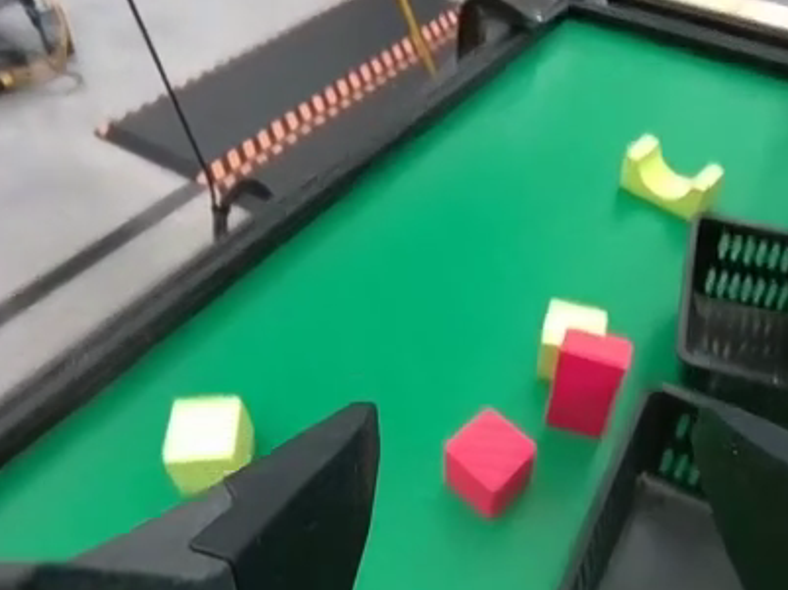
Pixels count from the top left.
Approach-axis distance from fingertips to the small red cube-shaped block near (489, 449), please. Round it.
approximately 14 centimeters
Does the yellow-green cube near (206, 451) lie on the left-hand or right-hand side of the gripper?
left
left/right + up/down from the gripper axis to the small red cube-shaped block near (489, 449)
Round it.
left: 1 centimeter, down: 9 centimeters
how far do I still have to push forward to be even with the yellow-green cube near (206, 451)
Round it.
approximately 14 centimeters
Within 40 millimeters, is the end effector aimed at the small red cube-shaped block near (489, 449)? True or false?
false
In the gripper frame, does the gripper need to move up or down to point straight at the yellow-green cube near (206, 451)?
down
